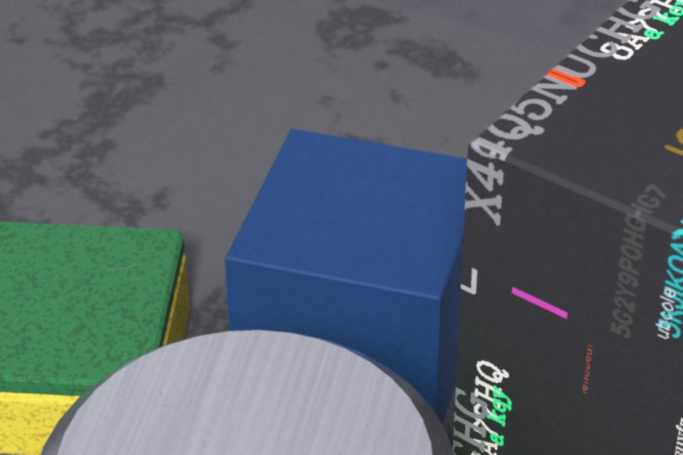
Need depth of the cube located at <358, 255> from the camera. 405 millimetres
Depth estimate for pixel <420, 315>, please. 399 millimetres
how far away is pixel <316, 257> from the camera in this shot 405 millimetres
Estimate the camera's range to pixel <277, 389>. 276 millimetres
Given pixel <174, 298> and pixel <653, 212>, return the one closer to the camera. Pixel <653, 212>
